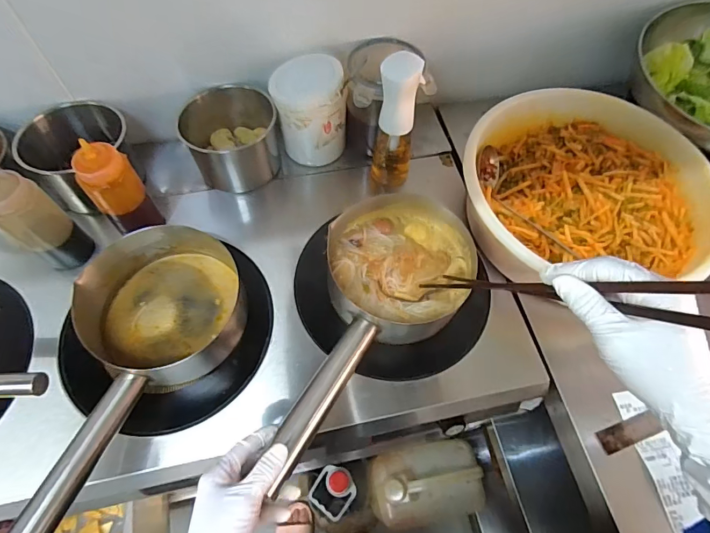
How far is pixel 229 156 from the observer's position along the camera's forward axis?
2.158ft

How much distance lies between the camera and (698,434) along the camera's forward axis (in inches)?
10.22

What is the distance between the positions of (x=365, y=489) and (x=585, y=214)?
2.513ft

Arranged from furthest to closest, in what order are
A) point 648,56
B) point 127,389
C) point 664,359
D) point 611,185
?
1. point 648,56
2. point 611,185
3. point 127,389
4. point 664,359

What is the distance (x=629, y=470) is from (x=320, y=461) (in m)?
0.631

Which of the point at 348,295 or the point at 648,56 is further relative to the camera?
the point at 648,56

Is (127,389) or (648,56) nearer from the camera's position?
(127,389)

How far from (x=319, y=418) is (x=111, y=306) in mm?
354

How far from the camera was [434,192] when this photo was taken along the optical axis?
2.396 feet

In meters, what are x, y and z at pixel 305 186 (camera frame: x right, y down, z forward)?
(-0.097, -0.157, 0.814)

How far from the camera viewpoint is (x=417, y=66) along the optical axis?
0.541 meters

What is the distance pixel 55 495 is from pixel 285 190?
1.828 feet

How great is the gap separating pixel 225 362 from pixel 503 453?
58.8 cm

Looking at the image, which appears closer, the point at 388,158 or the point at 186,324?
the point at 186,324

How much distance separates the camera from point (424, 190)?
736 millimetres

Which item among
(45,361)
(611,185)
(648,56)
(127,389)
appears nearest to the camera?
(127,389)

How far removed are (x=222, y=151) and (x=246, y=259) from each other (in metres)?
0.172

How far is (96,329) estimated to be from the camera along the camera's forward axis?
55.8cm

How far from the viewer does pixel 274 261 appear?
2.706 feet

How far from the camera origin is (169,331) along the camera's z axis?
58.1 cm

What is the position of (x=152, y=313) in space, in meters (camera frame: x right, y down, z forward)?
(-0.284, 0.064, 0.589)

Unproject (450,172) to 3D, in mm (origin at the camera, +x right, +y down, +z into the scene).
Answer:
(165, -165, 735)

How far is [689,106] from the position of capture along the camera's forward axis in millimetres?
659
